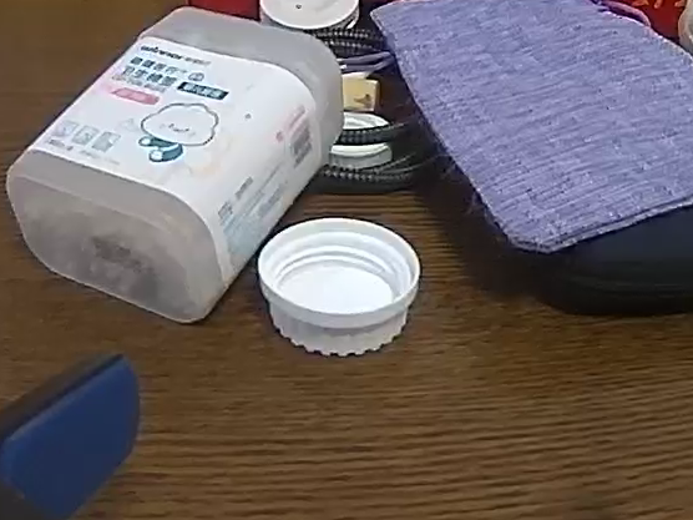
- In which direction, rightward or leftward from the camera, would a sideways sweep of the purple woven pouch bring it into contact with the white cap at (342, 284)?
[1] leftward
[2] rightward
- [1] leftward
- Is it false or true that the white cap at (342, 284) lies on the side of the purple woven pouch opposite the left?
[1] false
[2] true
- [1] false
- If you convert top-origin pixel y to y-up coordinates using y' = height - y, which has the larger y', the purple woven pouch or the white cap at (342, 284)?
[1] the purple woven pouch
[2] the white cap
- [1] the purple woven pouch
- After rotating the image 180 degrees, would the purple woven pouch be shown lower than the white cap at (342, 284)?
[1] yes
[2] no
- [1] yes
